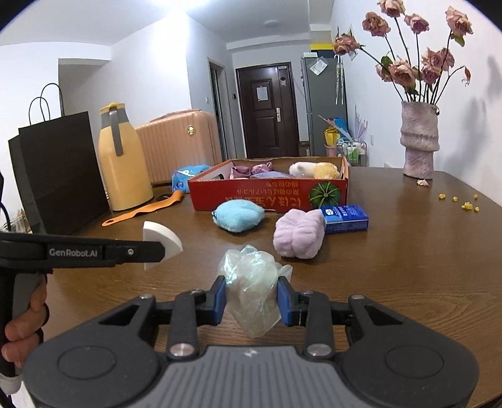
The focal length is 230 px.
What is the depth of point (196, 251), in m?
0.354
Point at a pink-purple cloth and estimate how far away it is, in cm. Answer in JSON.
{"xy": [298, 235], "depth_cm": 28.5}
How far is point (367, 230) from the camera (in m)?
0.346
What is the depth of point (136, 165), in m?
0.583
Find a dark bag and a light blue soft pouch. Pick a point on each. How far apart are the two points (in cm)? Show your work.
Dark bag: pixel (65, 167), depth: about 46.6 cm
Light blue soft pouch: pixel (236, 216), depth: about 37.7 cm
Gap in the image plane: about 50.1 cm
Depth gap = 46.6 - 37.7 = 8.9 cm
Straight-line distance = sqrt(gap in the image plane^2 + depth gap^2) = sqrt(50.1^2 + 8.9^2) = 50.9 cm
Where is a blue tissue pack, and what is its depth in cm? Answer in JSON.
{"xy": [344, 218], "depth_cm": 34.2}
